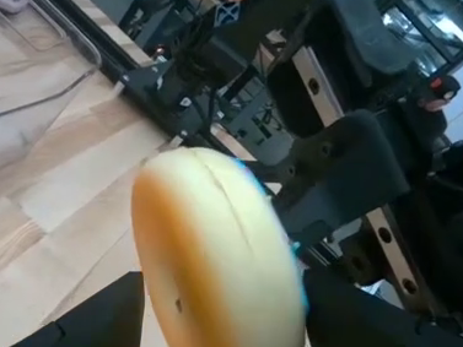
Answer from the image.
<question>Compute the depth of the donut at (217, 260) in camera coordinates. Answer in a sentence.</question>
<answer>Looking through the camera, the donut at (217, 260) is about 0.085 metres away.</answer>
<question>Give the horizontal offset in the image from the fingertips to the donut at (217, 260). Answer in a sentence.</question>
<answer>Measured sideways from the fingers, the position of the donut at (217, 260) is 0.004 metres left.</answer>
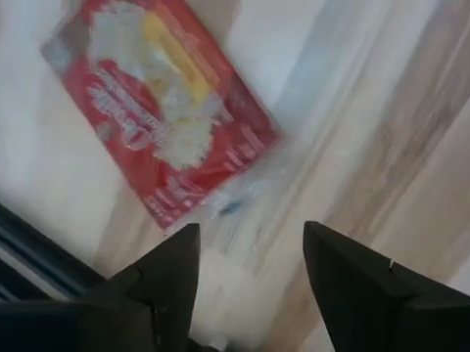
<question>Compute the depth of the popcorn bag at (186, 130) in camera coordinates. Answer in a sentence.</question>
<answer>Looking through the camera, the popcorn bag at (186, 130) is about 0.207 metres away.</answer>
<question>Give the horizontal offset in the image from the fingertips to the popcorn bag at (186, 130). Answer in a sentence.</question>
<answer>Measured sideways from the fingers, the position of the popcorn bag at (186, 130) is 0.036 metres left.</answer>
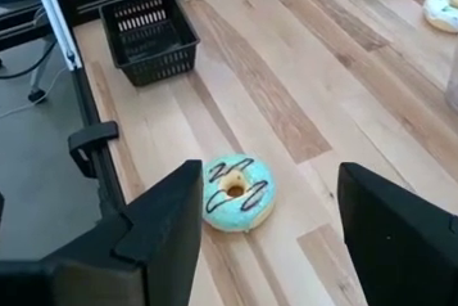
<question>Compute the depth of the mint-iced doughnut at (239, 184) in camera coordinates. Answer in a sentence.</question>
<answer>Looking through the camera, the mint-iced doughnut at (239, 184) is about 0.421 metres away.</answer>
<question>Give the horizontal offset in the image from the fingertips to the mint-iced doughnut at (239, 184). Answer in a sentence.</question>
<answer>Measured sideways from the fingers, the position of the mint-iced doughnut at (239, 184) is 0.005 metres left.</answer>
